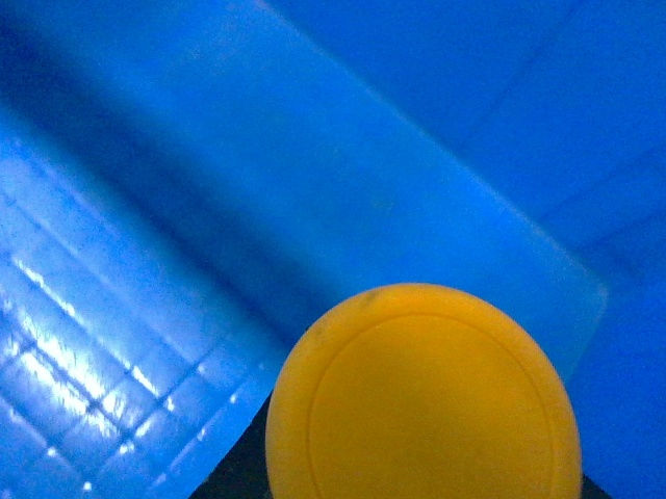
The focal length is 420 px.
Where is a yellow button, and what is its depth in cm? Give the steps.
Position in the image: (414, 394)
Opposite edges: (275, 391), (564, 391)
Size in pixels = 564 - 275 = 289 px
Actual size: about 4.6 cm
Depth = focal length * actual size / size in pixels = 420 * 4.6 / 289 = 6.7 cm
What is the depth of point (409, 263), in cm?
23.7
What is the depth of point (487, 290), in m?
0.238
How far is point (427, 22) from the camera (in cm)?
20.1
